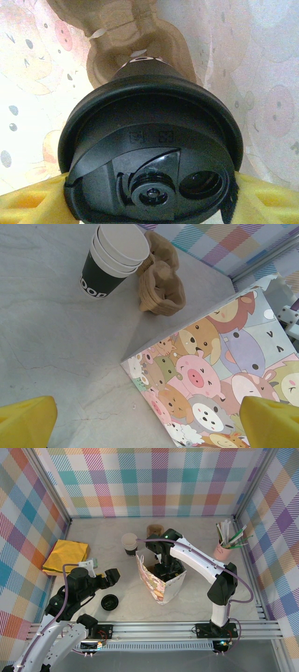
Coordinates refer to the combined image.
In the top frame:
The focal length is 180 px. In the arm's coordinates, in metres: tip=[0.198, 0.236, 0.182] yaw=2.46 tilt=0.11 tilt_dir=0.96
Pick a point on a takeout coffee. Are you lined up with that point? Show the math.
Takeout coffee: at (151, 159)
Spot straight below the gripper: (150, 181)
Gap right in the image ~ 0.002 m
Gap up in the image ~ 0.028 m
Image right, in the arm's axes = (cos(yaw), sin(yaw)) = (cos(2.46), sin(2.46)) = (-0.777, 0.630)
Image up, in the arm's axes = (-sin(yaw), cos(yaw)) = (-0.630, -0.777)
Move = gap right * image right + gap up * image up = 0.002 * (-0.777, 0.630) + 0.028 * (-0.630, -0.777) = (-0.019, -0.020) m
Goal = tip + move = (0.198, 0.236) + (-0.019, -0.020) = (0.179, 0.216) m
Length of the move = sqrt((-0.019)**2 + (-0.020)**2) = 0.028 m
Lined up (within 0.02 m)? 0.028 >= 0.02, so no
